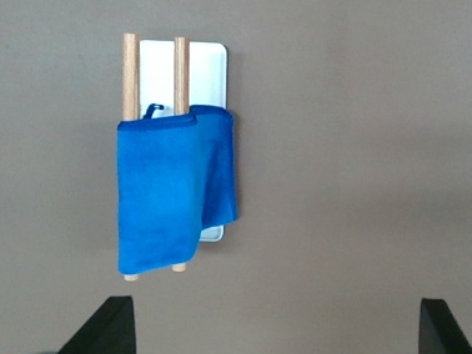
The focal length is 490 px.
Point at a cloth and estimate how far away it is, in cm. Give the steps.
Location: (176, 192)
Edges: (176, 116), (178, 263)
Apparent size = √((178 − 176)² + (263 − 116)²) = 147 px
True size ≈ 15.1 cm
Distance = focal length × true size ÷ apparent size = 490 × 15.1 ÷ 147 = 50.3 cm
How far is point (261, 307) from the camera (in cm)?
61.7
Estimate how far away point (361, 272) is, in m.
0.613
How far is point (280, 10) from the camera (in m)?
0.572
